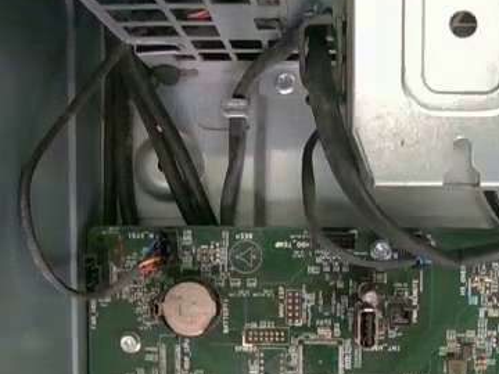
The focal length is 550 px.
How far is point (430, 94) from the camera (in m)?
0.121
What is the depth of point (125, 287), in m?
0.208
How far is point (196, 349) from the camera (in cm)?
20.8
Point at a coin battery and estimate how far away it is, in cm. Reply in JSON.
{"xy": [194, 309], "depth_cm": 20.1}
